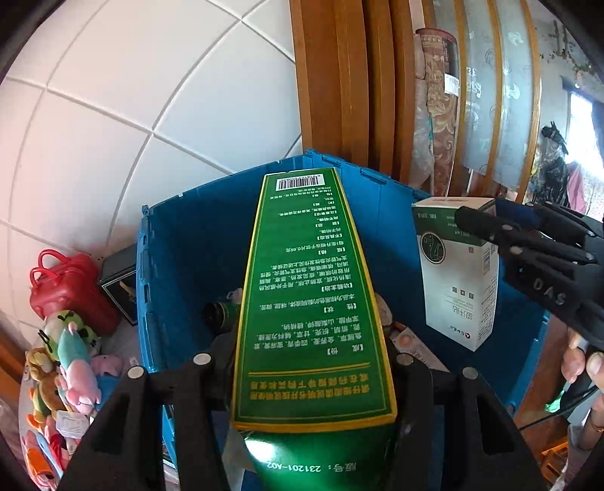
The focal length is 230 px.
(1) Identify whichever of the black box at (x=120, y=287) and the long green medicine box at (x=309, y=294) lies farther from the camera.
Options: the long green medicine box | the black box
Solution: the black box
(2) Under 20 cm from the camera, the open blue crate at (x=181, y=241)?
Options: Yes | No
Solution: No
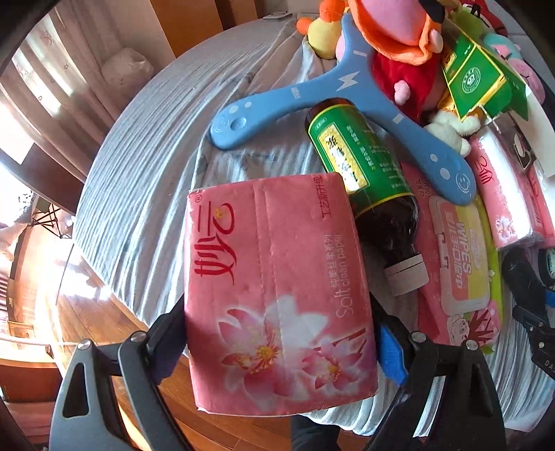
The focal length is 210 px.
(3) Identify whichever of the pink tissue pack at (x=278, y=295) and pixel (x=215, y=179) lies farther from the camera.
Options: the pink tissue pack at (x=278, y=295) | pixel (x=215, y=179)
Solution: pixel (x=215, y=179)
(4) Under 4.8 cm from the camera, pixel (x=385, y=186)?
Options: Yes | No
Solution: No
